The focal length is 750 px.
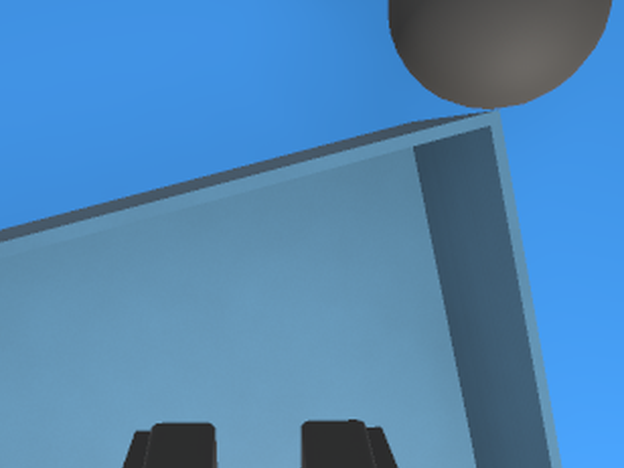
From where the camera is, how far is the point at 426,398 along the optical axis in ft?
0.79

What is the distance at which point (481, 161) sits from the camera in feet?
0.66

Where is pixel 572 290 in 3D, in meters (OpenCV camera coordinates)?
(0.087, 0.019, 0.260)

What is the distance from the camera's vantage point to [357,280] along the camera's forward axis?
22.7 centimetres

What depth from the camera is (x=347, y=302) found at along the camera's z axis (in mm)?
227

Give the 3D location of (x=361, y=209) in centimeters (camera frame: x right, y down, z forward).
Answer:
(1.5, -0.7, 22.6)

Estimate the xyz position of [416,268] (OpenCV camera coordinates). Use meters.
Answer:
(0.032, 0.011, 0.234)

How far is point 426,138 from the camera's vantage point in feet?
0.61

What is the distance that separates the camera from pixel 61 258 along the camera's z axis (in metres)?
0.20

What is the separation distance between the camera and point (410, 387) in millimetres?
237

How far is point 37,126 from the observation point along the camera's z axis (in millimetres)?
193

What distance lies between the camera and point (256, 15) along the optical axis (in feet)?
0.70
